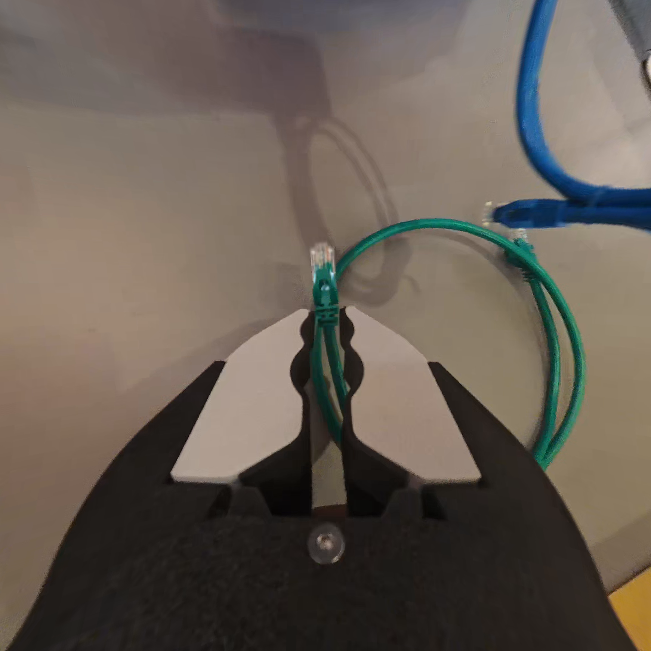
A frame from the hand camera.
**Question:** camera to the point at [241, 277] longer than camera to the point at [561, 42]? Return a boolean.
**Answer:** False

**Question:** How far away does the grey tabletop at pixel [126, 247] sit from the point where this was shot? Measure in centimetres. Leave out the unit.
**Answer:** 15.7

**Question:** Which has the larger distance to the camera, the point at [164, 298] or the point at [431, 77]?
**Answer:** point at [431, 77]

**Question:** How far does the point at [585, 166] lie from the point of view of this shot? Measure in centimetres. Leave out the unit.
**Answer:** 25.5

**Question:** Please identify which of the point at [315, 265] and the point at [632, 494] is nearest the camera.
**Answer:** point at [315, 265]

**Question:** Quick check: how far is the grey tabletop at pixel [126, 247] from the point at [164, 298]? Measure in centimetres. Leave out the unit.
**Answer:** 3.3

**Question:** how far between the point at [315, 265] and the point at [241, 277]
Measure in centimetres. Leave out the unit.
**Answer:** 4.7

